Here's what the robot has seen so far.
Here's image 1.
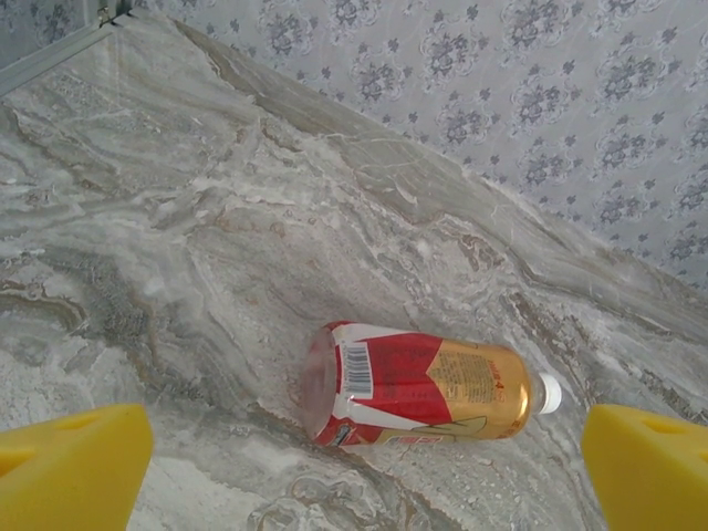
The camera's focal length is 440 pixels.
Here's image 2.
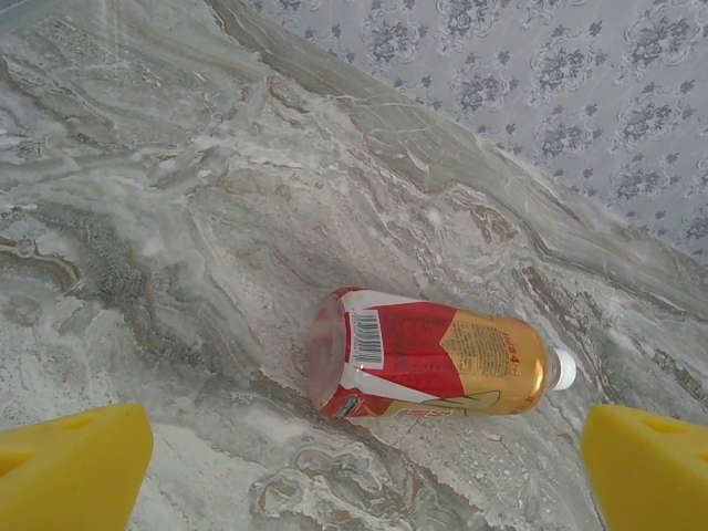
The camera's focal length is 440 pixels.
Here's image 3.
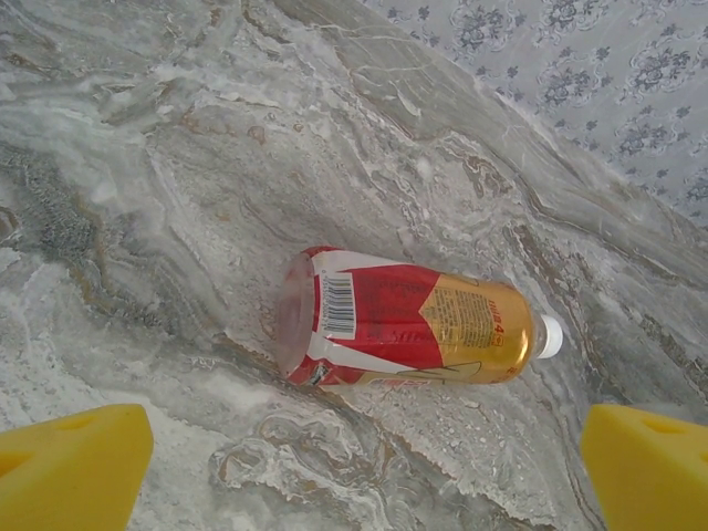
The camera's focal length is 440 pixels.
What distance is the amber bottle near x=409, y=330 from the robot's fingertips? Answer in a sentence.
The amber bottle near x=409, y=330 sits 12.4 cm from the gripper's fingertips.
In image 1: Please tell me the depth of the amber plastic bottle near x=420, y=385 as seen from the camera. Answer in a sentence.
In camera coordinates, the amber plastic bottle near x=420, y=385 has a depth of 24.8 cm.
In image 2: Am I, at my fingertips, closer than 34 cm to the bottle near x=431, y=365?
yes
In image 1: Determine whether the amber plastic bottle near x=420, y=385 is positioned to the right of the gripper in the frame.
yes
